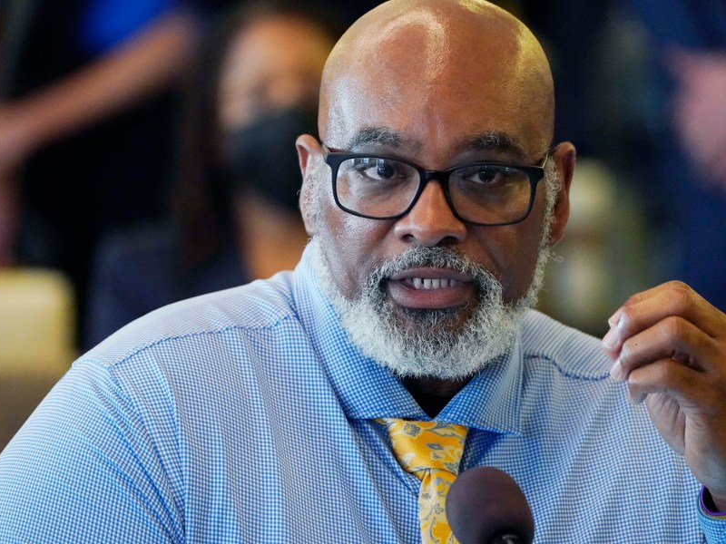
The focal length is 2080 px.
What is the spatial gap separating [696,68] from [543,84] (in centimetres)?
349

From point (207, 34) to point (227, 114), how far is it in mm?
290

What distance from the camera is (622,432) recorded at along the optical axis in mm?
3616

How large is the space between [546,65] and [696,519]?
841mm

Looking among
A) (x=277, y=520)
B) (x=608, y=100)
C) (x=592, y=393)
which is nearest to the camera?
(x=277, y=520)

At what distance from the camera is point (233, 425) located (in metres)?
3.19

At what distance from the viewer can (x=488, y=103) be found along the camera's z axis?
11.1ft

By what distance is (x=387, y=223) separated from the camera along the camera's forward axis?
332 centimetres

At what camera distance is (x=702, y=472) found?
319 cm

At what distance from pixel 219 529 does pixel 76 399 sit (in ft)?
1.03

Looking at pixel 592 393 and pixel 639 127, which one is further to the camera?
pixel 639 127

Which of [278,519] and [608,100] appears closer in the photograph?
[278,519]

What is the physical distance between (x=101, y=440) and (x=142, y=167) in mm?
3948

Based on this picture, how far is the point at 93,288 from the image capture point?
272 inches

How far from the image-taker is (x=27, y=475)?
9.68 feet

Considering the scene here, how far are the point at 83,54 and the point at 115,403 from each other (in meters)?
3.84

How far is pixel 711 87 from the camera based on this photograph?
704 cm

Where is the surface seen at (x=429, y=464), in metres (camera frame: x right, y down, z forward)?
(0.10, 0.30, 3.24)

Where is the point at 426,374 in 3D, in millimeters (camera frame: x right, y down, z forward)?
(104, 168, 3388)

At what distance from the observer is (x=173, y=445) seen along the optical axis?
3051mm

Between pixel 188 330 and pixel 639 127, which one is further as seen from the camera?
pixel 639 127

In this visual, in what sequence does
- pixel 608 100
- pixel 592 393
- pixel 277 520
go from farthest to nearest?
pixel 608 100
pixel 592 393
pixel 277 520

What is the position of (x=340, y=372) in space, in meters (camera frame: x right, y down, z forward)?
(-0.04, 0.17, 3.44)
